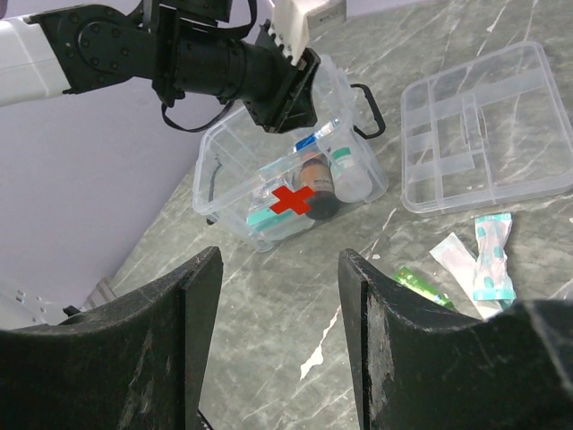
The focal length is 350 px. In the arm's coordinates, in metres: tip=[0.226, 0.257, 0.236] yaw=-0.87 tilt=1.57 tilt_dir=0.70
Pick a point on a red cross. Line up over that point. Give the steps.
Red cross: pixel (289, 201)
Where the gripper would land: (441, 373)
Error right in the image ≈ -0.105 m
Error up in the image ≈ 0.192 m
Image right, in the arm's axes = (cos(yaw), sin(yaw)) = (cos(-0.87), sin(-0.87)) = (0.645, -0.764)
Image up, in the arm's axes = (-sin(yaw), cos(yaw)) = (0.764, 0.645)
Move = error right × image right + error up × image up = -0.105 × (0.645, -0.764) + 0.192 × (0.764, 0.645) = (0.079, 0.204) m
Target = tip + move = (0.226, 0.257) + (0.079, 0.204) = (0.305, 0.461) m
Length of the move = √(0.079² + 0.204²) = 0.219 m
Lined up already (within 0.02 m)? 0.219 ≥ 0.02, so no
